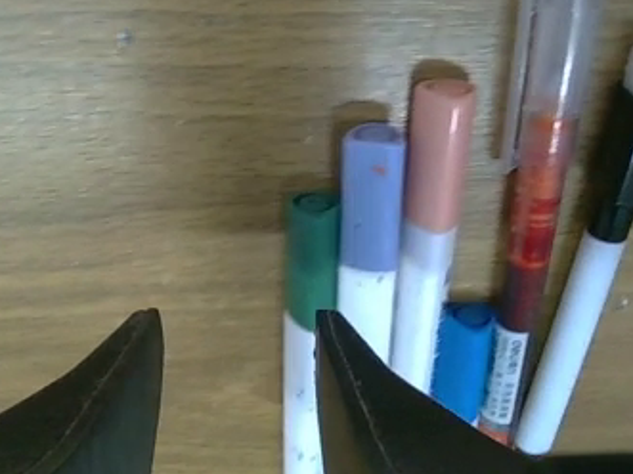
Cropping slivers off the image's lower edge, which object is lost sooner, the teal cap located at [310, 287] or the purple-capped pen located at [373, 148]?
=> the teal cap
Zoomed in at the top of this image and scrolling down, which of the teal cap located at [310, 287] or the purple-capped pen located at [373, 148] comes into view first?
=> the purple-capped pen
